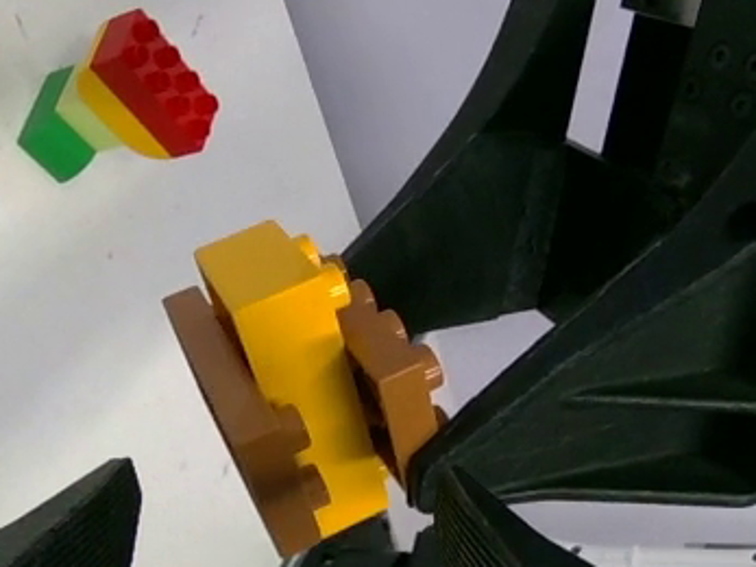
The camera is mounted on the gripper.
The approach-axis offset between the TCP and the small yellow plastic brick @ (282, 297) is 3.2 cm.
